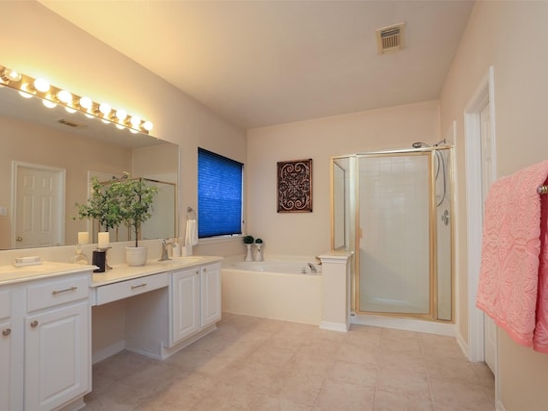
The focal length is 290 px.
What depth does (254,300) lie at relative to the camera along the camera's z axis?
137 inches

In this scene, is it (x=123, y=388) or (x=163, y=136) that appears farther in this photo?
(x=163, y=136)

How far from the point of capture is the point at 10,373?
1348 mm

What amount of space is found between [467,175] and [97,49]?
3.16 meters

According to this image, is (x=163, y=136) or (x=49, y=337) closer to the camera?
(x=49, y=337)

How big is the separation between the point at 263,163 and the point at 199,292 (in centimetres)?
253

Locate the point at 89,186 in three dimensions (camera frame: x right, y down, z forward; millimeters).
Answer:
(-1452, -151, 2259)

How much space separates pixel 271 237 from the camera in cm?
454

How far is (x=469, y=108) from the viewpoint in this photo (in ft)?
7.44

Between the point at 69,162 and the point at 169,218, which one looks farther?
the point at 169,218

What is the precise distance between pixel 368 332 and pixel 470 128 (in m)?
2.07

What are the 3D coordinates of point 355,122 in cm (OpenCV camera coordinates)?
(113, -115, 411)

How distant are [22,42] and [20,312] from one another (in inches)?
67.3

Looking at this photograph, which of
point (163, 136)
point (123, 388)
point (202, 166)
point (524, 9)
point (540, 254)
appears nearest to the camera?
point (540, 254)

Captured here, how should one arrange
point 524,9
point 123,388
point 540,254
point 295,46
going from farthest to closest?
1. point 295,46
2. point 123,388
3. point 524,9
4. point 540,254

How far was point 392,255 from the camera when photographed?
3.37 meters

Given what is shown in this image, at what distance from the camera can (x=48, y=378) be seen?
1496 mm

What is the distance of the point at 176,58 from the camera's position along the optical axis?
8.66ft

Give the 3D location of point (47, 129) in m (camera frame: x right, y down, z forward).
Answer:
(-1.61, -0.54, 2.03)

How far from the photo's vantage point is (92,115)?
7.57ft

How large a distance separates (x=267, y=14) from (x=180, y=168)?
1.76m

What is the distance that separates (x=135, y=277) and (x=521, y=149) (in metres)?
2.37

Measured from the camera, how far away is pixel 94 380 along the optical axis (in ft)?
6.67
